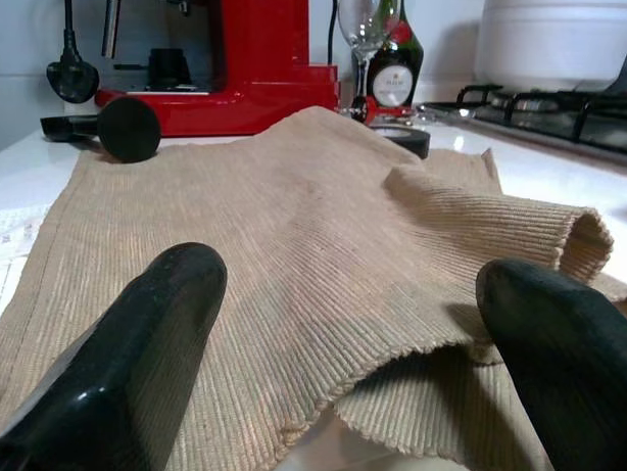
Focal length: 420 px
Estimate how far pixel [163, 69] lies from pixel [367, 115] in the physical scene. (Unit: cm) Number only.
26.2
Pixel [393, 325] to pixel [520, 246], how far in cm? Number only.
4.7
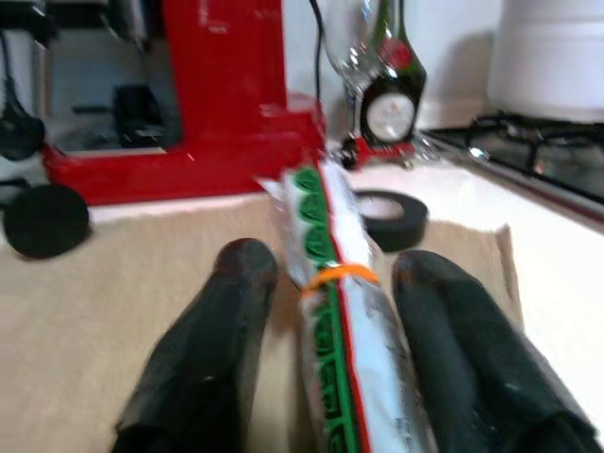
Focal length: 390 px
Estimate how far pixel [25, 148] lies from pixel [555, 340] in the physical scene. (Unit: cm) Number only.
44.0
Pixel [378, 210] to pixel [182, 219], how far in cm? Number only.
15.6
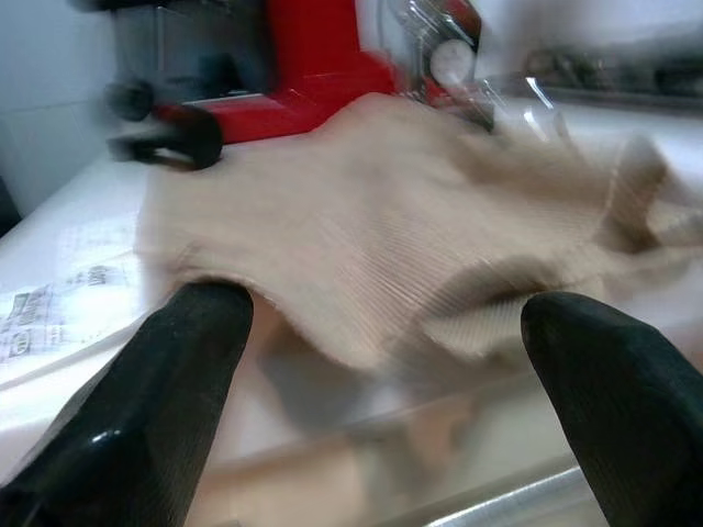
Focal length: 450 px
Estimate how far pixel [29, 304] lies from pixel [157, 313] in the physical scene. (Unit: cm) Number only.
12.2
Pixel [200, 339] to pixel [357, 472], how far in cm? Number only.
13.5
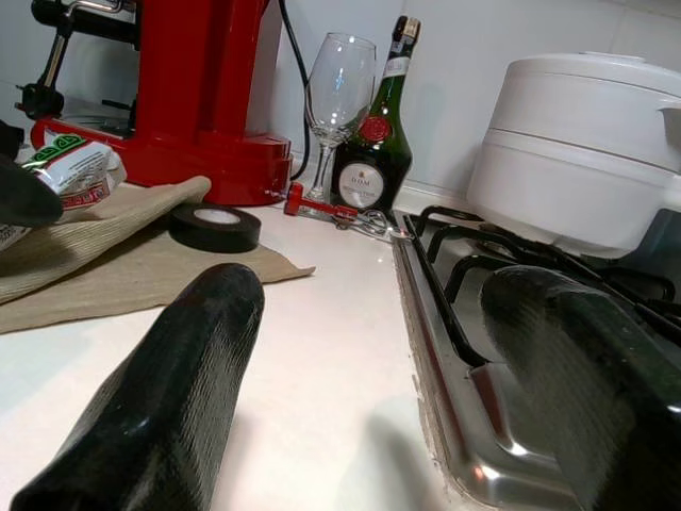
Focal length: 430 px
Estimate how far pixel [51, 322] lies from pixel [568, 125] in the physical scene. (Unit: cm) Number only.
43.4
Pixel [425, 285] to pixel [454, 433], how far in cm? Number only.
16.4
